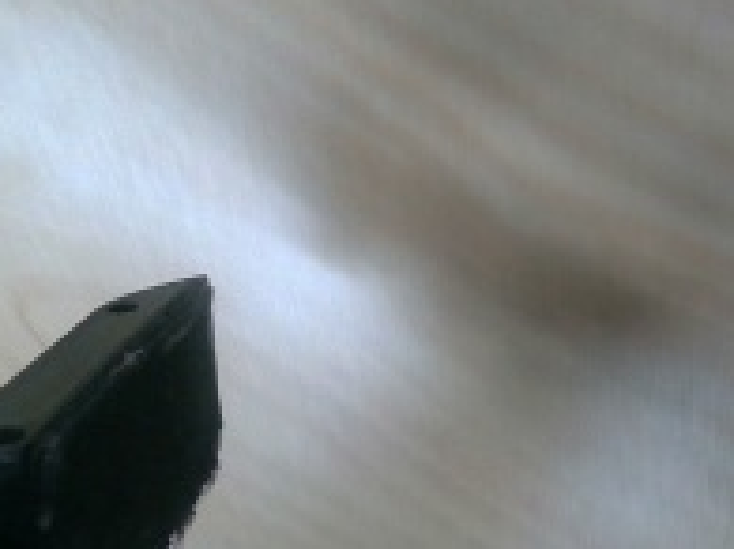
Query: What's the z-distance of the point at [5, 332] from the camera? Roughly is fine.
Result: 6in.
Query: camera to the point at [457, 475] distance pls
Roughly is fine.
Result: 6in.
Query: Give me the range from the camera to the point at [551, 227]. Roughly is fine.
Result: 5in.
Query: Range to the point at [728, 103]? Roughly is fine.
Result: 5in.
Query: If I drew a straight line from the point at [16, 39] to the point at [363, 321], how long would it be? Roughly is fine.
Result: 3in.
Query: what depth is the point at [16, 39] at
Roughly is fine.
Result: 5in.
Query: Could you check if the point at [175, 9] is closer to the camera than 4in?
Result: Nope.
